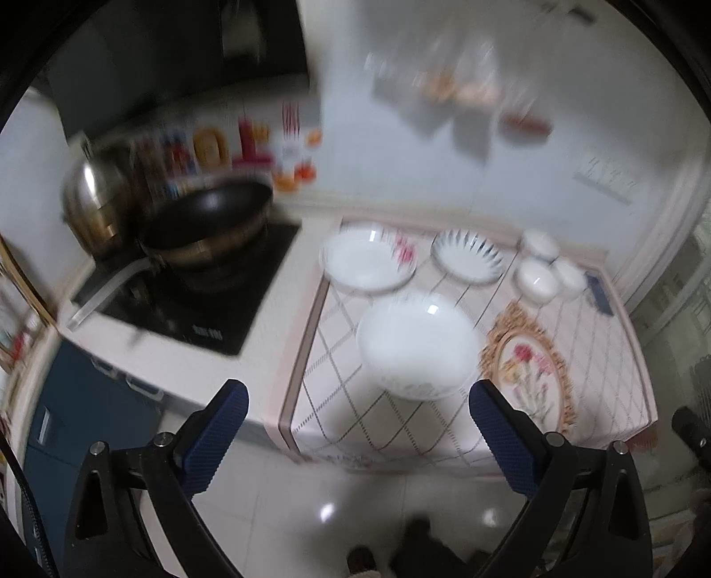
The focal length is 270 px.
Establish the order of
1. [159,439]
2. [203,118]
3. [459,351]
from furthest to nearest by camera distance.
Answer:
[203,118], [459,351], [159,439]

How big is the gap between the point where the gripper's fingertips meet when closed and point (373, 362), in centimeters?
31.9

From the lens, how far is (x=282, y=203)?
71.0 centimetres

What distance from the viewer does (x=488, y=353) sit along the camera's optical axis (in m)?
0.451

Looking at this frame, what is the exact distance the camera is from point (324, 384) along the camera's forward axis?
41.6 cm

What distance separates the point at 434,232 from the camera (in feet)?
2.202

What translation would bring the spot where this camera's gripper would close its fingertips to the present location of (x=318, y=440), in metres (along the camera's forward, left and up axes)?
(0.245, 0.059, -0.176)

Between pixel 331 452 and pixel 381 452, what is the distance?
92 mm

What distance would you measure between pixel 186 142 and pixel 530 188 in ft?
3.132

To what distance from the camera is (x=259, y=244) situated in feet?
1.791

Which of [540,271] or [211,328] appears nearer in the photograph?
[211,328]

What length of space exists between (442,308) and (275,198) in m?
0.536

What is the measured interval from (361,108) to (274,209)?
1.213ft

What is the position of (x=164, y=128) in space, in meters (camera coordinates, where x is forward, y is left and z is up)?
(0.512, 0.551, 0.494)

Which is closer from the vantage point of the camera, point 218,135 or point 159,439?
point 159,439

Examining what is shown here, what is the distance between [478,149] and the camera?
529mm

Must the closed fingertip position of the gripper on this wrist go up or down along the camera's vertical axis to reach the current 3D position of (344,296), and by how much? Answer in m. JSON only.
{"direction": "up", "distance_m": 0.046}

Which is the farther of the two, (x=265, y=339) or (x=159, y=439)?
(x=265, y=339)

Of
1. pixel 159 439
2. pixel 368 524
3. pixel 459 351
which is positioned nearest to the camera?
pixel 159 439

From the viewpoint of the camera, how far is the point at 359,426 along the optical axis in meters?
0.374

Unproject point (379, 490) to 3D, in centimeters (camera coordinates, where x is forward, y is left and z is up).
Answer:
(92.1, -8.9, -76.5)

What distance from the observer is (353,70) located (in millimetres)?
423

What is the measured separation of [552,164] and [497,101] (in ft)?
0.800

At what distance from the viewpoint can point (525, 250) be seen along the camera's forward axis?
1.937 ft

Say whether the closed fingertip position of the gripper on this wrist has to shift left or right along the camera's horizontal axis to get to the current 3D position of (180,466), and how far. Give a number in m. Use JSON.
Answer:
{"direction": "left", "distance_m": 0.056}

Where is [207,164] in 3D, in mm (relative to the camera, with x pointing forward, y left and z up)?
(622, 429, 393)

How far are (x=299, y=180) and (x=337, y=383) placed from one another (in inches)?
20.81
